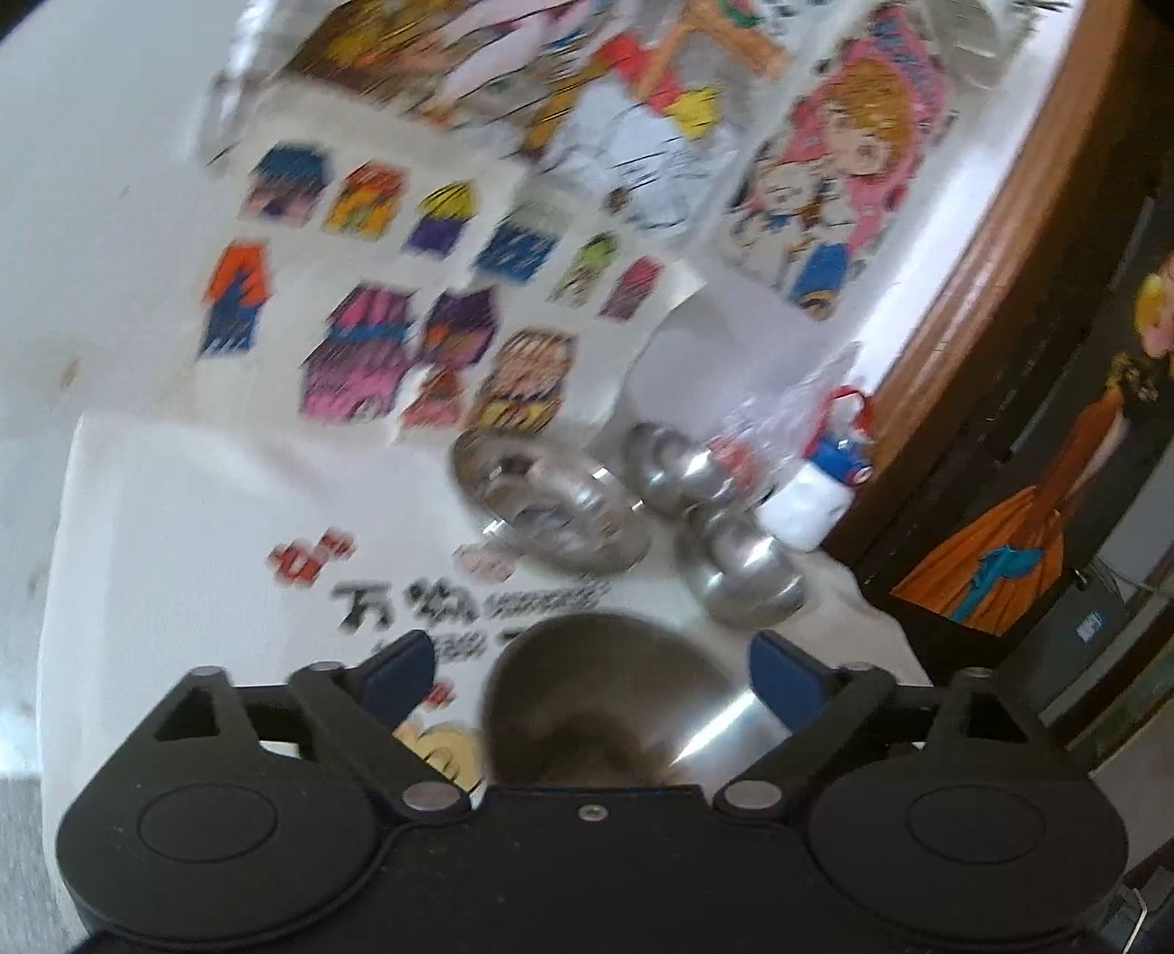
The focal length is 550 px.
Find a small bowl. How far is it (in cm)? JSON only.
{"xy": [768, 594], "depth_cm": 45.4}
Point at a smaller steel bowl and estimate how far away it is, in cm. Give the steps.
Position in the image: (536, 494)
Edges: (451, 464), (651, 539)
Span in the image = √((651 - 451)² + (539 - 464)²) = 214 px
Physical span ≈ 16.5 cm
Distance = focal length × physical span / span in the image = 550 × 16.5 / 214 = 42.4 cm
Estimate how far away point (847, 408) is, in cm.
59.9
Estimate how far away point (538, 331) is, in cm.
42.9
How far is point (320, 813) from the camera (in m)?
0.05
